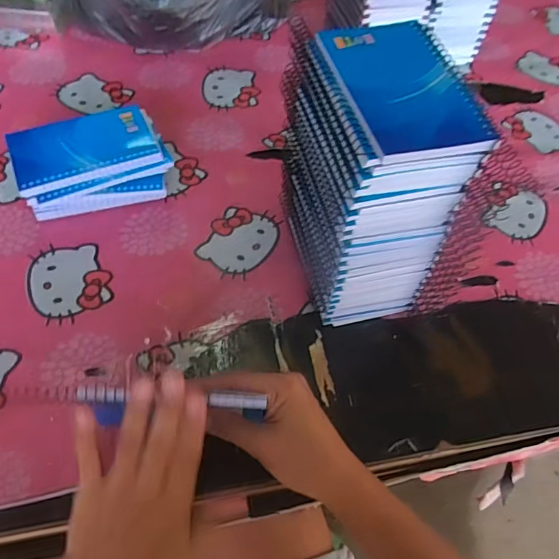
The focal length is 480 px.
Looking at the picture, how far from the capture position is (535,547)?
1191 millimetres

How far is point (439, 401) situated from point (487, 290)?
0.142 m

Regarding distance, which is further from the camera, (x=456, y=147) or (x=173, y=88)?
(x=173, y=88)

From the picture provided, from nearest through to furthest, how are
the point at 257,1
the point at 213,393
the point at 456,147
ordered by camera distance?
the point at 456,147 → the point at 213,393 → the point at 257,1

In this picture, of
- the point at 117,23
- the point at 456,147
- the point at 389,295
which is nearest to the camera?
the point at 456,147

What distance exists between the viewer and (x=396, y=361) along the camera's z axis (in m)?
0.446

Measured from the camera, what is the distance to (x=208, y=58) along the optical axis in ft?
2.214

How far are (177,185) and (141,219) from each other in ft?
0.198

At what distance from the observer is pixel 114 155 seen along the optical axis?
1.523 ft

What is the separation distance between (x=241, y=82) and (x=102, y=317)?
378 millimetres

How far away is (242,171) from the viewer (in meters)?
0.560

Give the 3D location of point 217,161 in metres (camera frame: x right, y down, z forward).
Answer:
(-0.073, -0.138, 0.568)

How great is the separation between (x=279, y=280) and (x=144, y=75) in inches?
14.45

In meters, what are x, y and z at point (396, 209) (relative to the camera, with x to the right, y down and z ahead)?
(0.082, -0.049, 0.341)

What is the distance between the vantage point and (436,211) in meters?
0.356

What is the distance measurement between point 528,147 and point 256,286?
413mm

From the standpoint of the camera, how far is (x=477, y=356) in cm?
45.6

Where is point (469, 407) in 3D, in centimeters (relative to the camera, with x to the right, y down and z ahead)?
(16.7, 11.3, 42.8)

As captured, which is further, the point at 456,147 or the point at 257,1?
the point at 257,1

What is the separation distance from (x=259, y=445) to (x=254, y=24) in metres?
0.595

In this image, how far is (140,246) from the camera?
49.7 cm

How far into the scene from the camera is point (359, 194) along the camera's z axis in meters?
0.314
